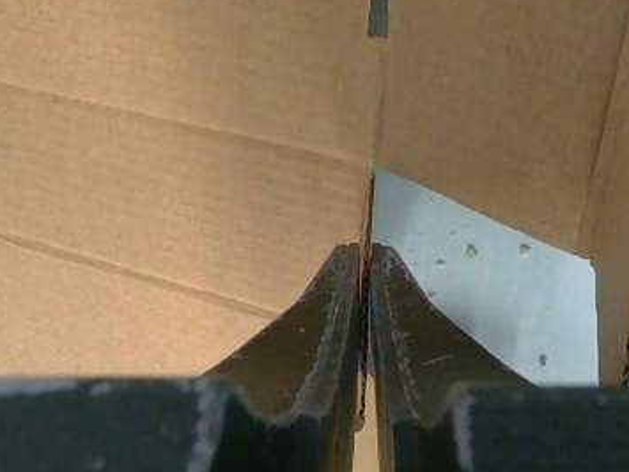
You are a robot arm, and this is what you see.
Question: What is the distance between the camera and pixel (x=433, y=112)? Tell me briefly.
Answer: About 15.3 cm from the camera.

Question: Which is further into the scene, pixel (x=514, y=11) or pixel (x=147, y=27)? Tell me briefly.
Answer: pixel (x=147, y=27)

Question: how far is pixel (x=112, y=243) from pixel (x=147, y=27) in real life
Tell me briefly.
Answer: Just about 7.0 cm.

